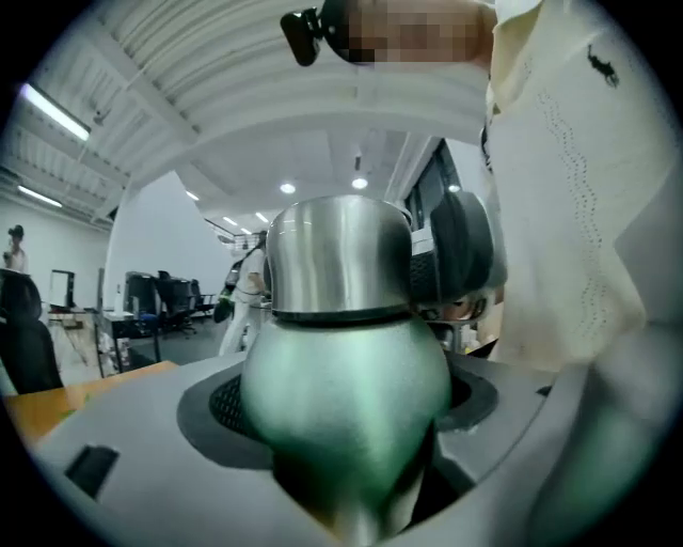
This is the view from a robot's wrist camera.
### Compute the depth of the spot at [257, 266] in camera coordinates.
123.7 cm

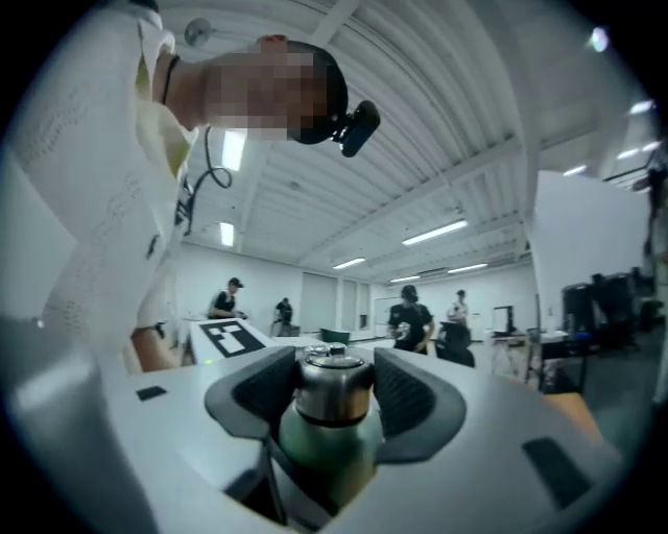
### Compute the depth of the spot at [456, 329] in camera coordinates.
160.4 cm

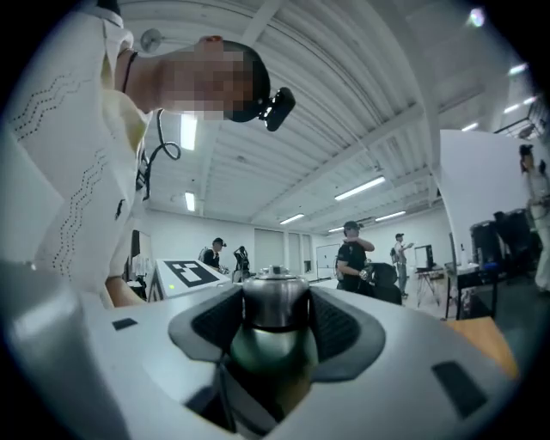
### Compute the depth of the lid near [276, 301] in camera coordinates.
7.6 cm

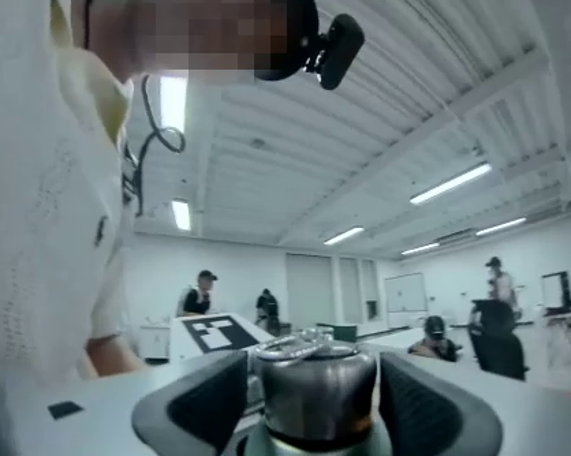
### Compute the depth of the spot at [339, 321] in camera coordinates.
425.5 cm

